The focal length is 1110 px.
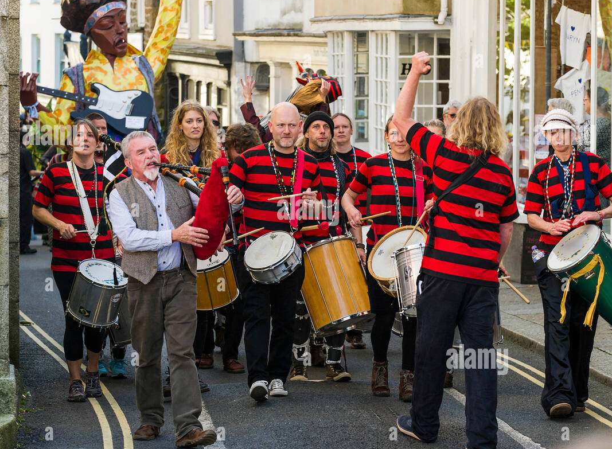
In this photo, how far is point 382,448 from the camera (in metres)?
6.92

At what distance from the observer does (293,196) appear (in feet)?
26.0

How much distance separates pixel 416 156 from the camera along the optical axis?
27.9 ft

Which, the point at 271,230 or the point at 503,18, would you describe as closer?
the point at 271,230

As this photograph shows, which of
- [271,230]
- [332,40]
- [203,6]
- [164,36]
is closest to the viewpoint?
[271,230]

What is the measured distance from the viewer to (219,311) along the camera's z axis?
924cm

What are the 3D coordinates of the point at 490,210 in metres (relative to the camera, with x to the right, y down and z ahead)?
(1.11, -0.08, 6.68)

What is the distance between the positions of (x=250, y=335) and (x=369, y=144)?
43.0 feet

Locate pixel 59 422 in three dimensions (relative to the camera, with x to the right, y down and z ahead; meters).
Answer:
(-1.72, 1.38, 7.71)

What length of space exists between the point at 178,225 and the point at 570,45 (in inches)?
337

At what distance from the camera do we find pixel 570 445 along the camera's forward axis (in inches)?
275

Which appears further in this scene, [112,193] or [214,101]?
[214,101]

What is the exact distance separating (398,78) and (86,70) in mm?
5587

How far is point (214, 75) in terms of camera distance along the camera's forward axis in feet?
101

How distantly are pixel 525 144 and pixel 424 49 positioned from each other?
14.3 ft

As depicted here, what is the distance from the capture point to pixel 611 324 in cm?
768

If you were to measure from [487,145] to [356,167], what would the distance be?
3.24 meters

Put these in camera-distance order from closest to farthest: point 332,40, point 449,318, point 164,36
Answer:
point 449,318, point 164,36, point 332,40

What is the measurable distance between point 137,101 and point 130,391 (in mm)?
8200

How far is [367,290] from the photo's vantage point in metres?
8.15

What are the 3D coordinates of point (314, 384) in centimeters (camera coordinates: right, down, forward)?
(7, 127, 880)

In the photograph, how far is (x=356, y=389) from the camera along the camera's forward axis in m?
8.63

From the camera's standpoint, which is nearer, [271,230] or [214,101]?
[271,230]
